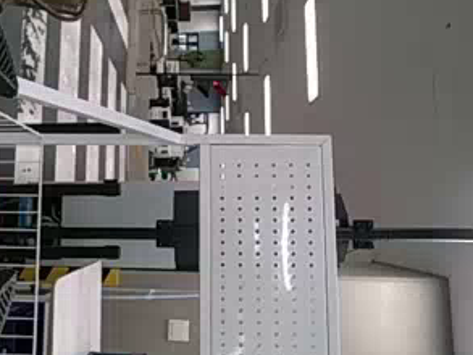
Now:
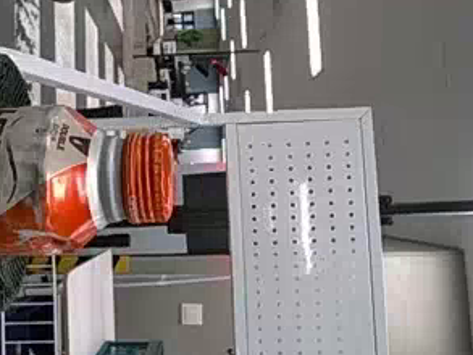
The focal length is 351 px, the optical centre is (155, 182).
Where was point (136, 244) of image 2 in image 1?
[125, 257]
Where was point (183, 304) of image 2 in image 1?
[170, 319]
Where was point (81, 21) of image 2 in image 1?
[86, 38]
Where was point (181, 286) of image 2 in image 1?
[168, 301]
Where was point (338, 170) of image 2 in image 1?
[300, 190]
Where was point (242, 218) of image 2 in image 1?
[211, 230]
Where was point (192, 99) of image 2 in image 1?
[193, 118]
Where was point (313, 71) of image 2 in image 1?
[310, 97]
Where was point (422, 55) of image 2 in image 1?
[411, 87]
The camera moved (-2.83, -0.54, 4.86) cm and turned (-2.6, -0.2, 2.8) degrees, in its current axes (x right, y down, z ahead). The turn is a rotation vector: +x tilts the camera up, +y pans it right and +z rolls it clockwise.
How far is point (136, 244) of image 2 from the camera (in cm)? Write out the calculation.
In image 1: (125, 257)
Lens distortion: small
Corrected for the turn = (125, 257) rotated by (2.6, 0.2, -2.8) degrees = (130, 242)
Parallax in x = 130 − 136 = -6 px, too small to triangulate
Depth ≈ 213.7 cm
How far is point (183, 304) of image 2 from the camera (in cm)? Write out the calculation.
In image 1: (170, 319)
Lens distortion: small
Corrected for the turn = (170, 319) rotated by (2.6, 0.2, -2.8) degrees = (177, 300)
Parallax in x = 177 − 183 = -6 px, too small to triangulate
Depth ≈ 206.4 cm
